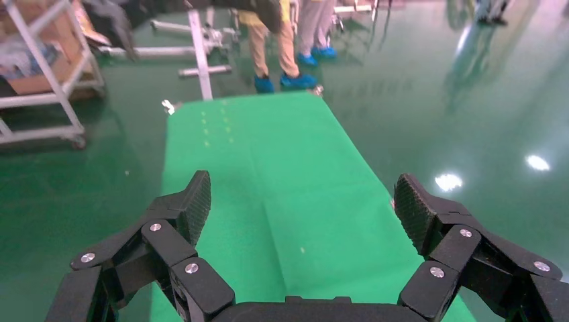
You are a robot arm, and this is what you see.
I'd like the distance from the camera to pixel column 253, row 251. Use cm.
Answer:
69.1 cm
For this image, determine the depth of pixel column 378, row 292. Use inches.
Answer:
24.0 in
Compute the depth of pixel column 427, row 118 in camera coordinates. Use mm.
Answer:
2232 mm
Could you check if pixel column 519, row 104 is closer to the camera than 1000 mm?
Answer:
no
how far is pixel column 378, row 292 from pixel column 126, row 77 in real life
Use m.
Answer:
2.748 m
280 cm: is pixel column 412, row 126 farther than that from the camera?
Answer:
no
